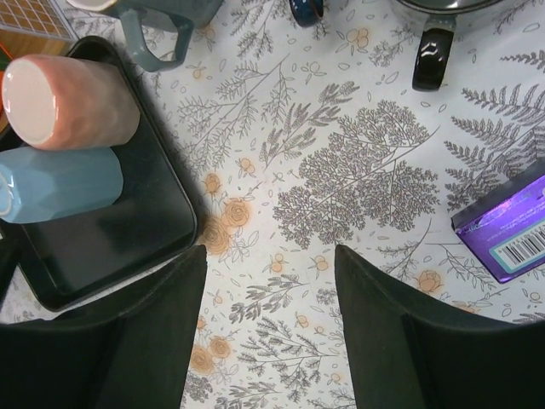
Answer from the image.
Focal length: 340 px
Operator: From the camera's view, which side of the handle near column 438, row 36 should I push, right or left, to slide it away from the dark grey-green mug near column 174, row 16? Format: JSON
Robot: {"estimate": "left"}
Operator: After mirroring the image top-to-bottom, is the dark grey-green mug near column 174, row 16 on the right or left side? Format: JSON
Robot: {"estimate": "left"}
Operator: If the column index for the pink ceramic mug near column 65, row 102 were accidentally copied from the handle, would it be too small or too large, with columns numbered left to right? Format: JSON
Robot: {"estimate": "too large"}
Operator: Between saying the pink ceramic mug near column 65, row 102 is on the photo's right and saying it is on the photo's left, which is accurate, the first or the second? Format: JSON
Robot: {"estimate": "the second"}
Operator: Considering only the dark grey-green mug near column 174, row 16 and the handle, is the handle in the foreground or the background? Format: JSON
Robot: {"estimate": "the foreground"}
